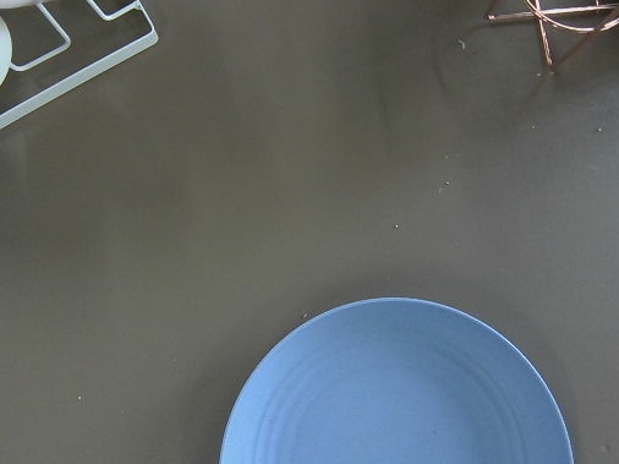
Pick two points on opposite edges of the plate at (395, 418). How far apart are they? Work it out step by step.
Physical size ≈ 21.5 cm
Edges: (230, 415), (560, 415)
Size in the image = 560 − 230 = 330 px
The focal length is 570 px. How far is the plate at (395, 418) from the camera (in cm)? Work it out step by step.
Depth = focal length × physical size ÷ size in the image = 570 × 21.5 ÷ 330 = 37.1 cm
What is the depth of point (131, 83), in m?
0.416
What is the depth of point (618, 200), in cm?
41.4
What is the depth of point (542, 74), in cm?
42.5
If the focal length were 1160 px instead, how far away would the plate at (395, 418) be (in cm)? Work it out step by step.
Depth = focal length × physical size ÷ size in the image = 1160 × 21.5 ÷ 330 = 75.6 cm
